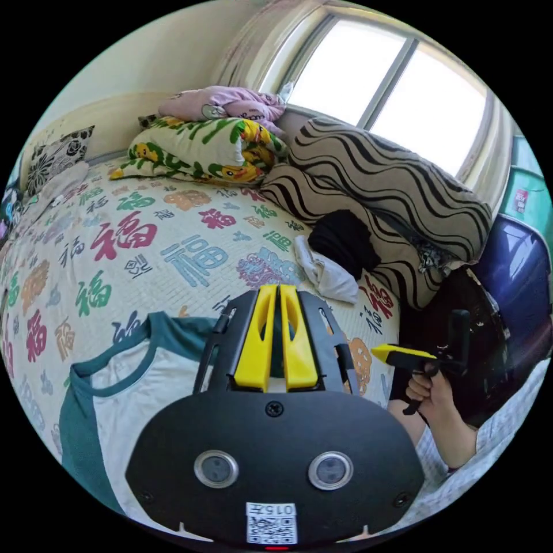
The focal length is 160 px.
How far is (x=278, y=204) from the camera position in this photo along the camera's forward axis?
80.0 centimetres

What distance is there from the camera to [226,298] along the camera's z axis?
356 mm

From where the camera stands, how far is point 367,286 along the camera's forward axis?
635 mm

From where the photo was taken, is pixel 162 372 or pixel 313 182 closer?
pixel 162 372

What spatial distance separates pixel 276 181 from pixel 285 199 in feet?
0.396

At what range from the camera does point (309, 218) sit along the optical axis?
2.478 ft

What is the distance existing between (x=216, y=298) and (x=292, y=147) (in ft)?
2.830

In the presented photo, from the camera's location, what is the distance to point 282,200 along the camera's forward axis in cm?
77.7

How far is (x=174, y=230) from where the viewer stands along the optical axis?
1.404ft

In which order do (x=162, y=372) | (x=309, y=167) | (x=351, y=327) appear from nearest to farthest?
1. (x=162, y=372)
2. (x=351, y=327)
3. (x=309, y=167)

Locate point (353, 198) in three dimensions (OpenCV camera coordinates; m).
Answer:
(0.355, -0.396, 0.660)

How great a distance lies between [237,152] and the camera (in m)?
0.557

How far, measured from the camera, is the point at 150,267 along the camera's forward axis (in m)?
0.322

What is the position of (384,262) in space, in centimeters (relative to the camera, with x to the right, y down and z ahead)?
(48.5, -9.2, 65.1)

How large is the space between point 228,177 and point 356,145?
0.632 m

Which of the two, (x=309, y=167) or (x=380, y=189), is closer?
(x=380, y=189)

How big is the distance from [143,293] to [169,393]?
8.41 inches

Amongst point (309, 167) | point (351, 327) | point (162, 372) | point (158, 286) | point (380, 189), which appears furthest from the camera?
point (309, 167)

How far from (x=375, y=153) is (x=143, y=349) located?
1.006 meters

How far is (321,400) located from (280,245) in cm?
55.4

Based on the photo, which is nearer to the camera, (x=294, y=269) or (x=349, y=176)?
(x=294, y=269)

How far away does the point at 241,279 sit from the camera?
16.03 inches

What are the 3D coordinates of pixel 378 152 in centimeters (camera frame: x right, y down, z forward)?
(44.1, -57.4, 49.9)
